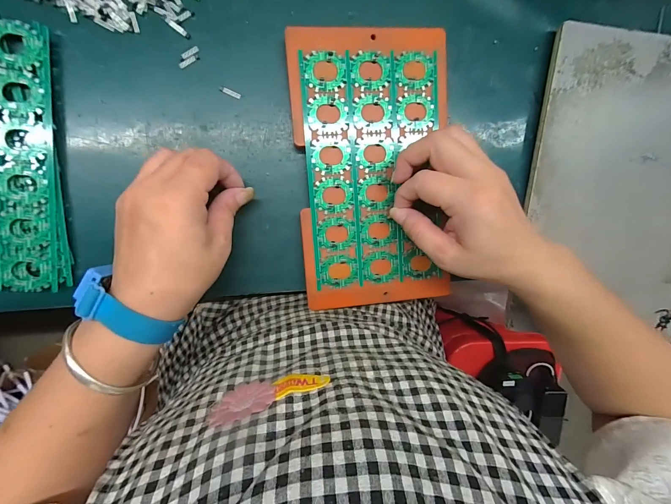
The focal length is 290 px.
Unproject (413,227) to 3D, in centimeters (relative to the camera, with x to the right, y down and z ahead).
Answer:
(6.2, -2.0, 23.4)

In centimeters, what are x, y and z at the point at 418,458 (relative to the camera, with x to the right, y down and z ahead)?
(3.9, 9.8, 13.9)

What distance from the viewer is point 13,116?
8.91 inches

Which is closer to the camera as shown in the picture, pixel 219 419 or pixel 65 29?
pixel 219 419

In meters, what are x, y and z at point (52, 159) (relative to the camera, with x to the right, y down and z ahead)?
(-0.226, -0.074, 0.235)

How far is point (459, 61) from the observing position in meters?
0.275

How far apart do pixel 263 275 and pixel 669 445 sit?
33.5 cm

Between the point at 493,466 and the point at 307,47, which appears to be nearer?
the point at 493,466

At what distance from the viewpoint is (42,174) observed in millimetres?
233

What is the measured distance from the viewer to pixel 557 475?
6.26 inches

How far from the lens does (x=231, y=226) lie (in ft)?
0.747

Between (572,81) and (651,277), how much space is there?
227 mm

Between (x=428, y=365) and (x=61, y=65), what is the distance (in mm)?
367

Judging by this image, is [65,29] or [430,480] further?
[65,29]

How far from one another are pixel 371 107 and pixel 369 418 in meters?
0.237

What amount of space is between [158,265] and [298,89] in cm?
17.6

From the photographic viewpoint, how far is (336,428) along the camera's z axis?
14.6cm

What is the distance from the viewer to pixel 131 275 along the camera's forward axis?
0.184 meters

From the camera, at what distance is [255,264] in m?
0.274

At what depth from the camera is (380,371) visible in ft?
0.650

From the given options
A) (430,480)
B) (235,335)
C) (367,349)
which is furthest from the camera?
(235,335)

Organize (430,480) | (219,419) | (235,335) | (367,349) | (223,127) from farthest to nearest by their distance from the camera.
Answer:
(235,335) > (223,127) > (367,349) > (219,419) > (430,480)

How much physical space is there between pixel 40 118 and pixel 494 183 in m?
0.344
